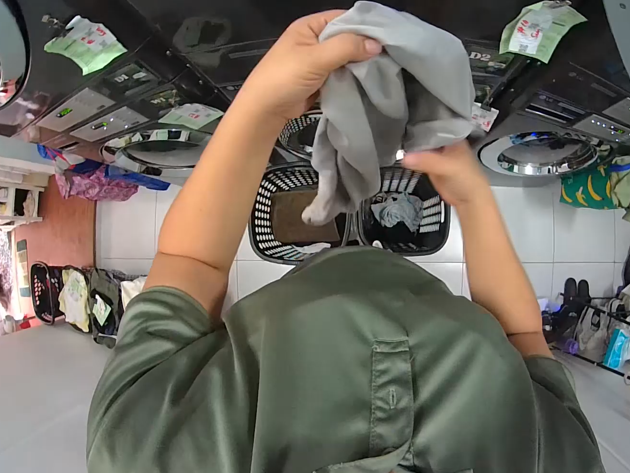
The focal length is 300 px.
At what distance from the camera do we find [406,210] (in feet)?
4.33

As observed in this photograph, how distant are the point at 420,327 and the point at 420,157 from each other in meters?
0.15

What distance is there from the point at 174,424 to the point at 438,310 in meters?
0.21

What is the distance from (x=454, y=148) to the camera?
0.26 metres

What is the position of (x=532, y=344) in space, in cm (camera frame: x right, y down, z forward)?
(25.2, 12.4, 25.7)

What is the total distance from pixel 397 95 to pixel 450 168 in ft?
0.29

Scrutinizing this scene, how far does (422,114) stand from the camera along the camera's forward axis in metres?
0.29

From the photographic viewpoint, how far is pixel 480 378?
0.17 m

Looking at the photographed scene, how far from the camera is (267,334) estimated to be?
197 mm

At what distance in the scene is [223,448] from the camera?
0.13 metres

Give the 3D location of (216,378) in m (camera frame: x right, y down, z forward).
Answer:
(-0.066, 0.090, 0.168)

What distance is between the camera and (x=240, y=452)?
128 mm

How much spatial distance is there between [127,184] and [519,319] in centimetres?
200.5

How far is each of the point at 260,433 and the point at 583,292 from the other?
1827 millimetres

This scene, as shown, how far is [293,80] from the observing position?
18.2cm

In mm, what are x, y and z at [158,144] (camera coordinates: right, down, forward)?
(-726, -428, 1176)

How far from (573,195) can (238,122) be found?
1480mm

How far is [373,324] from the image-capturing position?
0.22 m
